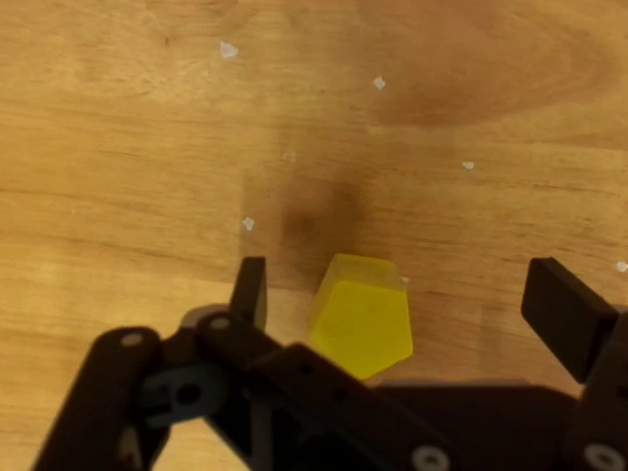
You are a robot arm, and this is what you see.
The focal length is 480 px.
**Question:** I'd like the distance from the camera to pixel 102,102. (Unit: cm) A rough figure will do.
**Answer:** Maybe 20 centimeters.

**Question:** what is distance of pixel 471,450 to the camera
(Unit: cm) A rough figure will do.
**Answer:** 8 centimeters or so.

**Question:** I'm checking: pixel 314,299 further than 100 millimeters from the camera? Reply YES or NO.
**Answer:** YES

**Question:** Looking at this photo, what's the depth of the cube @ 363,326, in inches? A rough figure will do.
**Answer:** It's roughly 7 inches from the lens.

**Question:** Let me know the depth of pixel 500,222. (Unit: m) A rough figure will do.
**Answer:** Estimated at 0.21 meters.

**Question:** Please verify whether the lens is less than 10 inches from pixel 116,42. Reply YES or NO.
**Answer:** YES

